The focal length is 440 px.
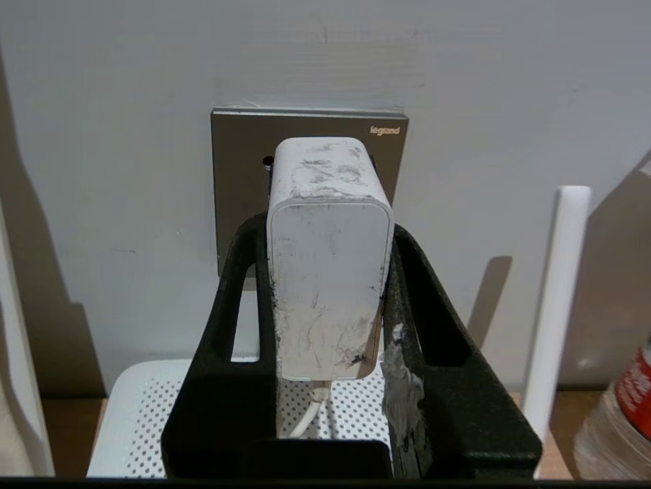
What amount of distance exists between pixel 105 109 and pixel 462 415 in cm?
18.6

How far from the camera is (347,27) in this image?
185 mm

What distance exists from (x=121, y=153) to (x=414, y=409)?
176mm

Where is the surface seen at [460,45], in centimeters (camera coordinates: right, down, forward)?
(5.7, -8.5, 19.6)

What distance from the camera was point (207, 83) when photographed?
0.616ft

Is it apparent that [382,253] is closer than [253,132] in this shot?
Yes

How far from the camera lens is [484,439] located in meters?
0.07

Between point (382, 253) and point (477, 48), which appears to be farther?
point (477, 48)

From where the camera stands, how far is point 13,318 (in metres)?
0.16

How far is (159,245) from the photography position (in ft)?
0.73

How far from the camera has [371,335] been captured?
0.12 m

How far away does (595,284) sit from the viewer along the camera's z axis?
0.900ft

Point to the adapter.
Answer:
[329, 271]

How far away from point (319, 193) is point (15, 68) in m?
0.16

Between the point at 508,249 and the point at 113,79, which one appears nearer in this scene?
the point at 113,79

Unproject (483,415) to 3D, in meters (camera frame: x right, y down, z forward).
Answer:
(0.025, 0.028, 0.074)

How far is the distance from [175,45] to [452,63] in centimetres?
11.8

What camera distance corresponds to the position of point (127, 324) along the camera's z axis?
24.7 cm

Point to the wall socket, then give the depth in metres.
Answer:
(245, 183), 0.206 metres
